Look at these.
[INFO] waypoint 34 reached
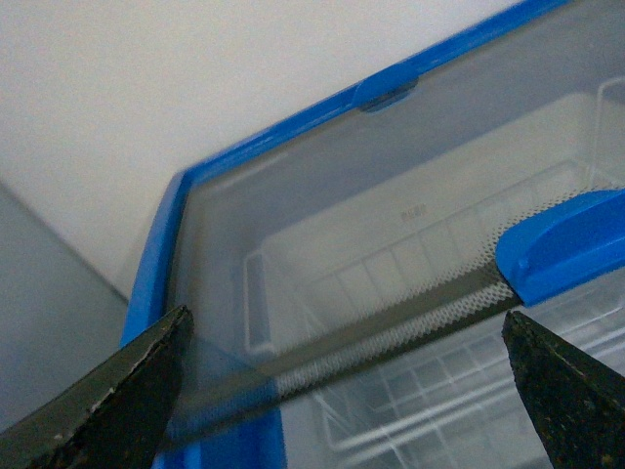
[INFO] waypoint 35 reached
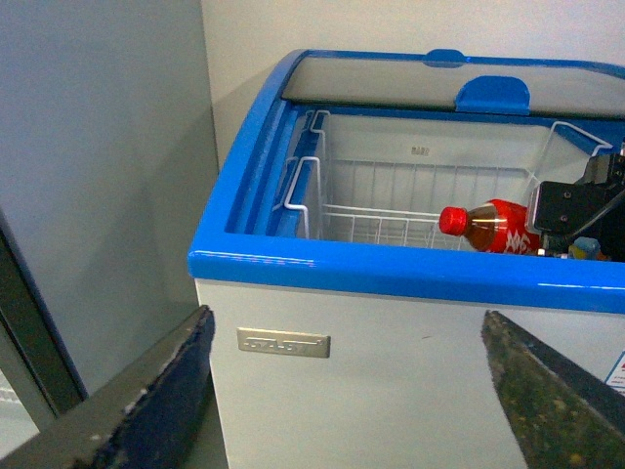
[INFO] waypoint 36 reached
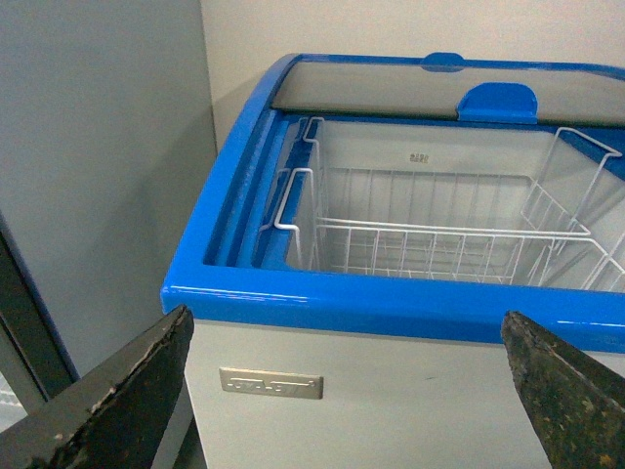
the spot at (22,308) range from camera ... 14.8 in
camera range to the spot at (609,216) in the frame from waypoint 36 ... 20.3 in
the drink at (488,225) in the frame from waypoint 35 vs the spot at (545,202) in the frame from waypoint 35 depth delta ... 3.5 in
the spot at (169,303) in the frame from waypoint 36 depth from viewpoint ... 9.0 in
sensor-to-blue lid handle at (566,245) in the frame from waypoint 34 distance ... 6.7 in
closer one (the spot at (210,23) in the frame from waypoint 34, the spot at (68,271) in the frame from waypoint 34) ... the spot at (210,23) in the frame from waypoint 34
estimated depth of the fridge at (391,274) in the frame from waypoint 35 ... 9.6 in
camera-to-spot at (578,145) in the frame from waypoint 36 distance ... 23.8 in
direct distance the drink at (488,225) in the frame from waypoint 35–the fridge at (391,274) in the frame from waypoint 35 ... 7.1 in
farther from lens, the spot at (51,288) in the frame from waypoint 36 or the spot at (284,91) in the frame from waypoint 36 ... the spot at (284,91) in the frame from waypoint 36
